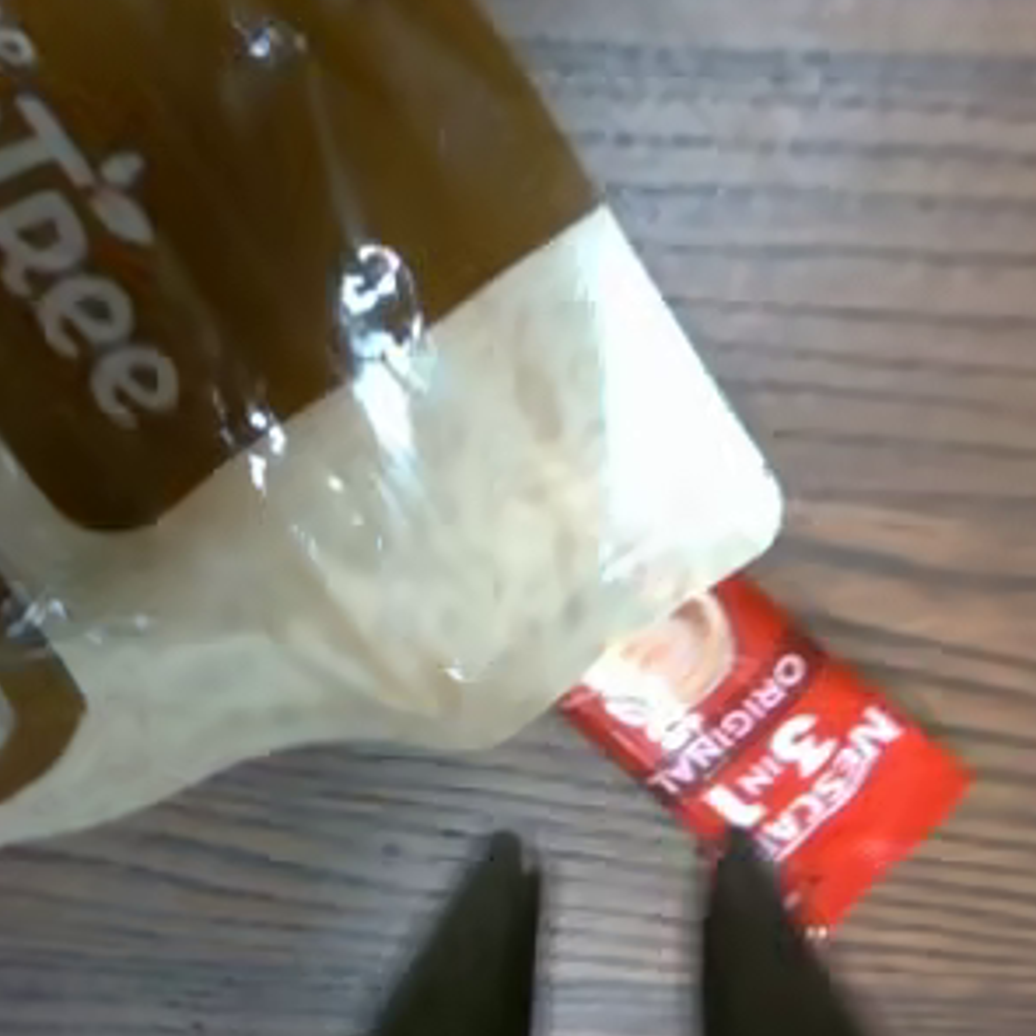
If a pointer moved straight across the picture from left to right, would it pass the red packet near [733, 715] before the beige plastic snack pouch?

no

Suppose the picture is spun 180°: on which side of the red packet near [733, 715] does the beige plastic snack pouch land, left or right?

right

